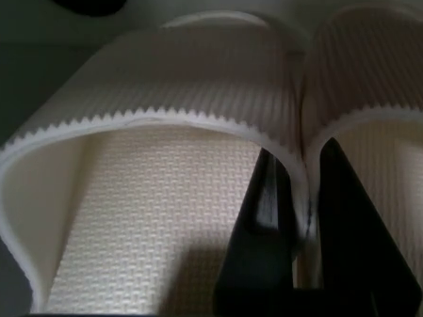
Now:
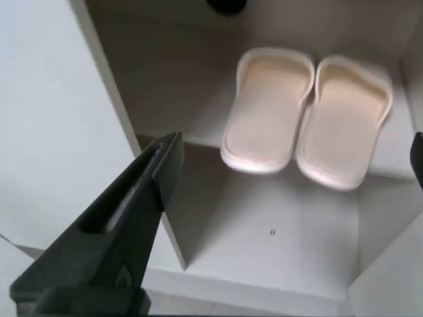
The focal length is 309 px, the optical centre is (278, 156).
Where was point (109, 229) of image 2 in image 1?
on the gripper
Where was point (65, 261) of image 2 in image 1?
on the gripper
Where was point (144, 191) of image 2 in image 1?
on the gripper
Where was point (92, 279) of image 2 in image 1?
on the gripper
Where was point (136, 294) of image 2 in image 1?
on the gripper
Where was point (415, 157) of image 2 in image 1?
on the gripper
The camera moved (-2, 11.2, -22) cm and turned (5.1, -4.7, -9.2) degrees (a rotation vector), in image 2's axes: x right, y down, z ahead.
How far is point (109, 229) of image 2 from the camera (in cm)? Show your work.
Match in image 1: it moves with the camera, so can't triangulate
Depth: about 7.8 cm
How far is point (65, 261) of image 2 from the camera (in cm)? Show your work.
Match in image 1: it moves with the camera, so can't triangulate
Depth: about 6.6 cm
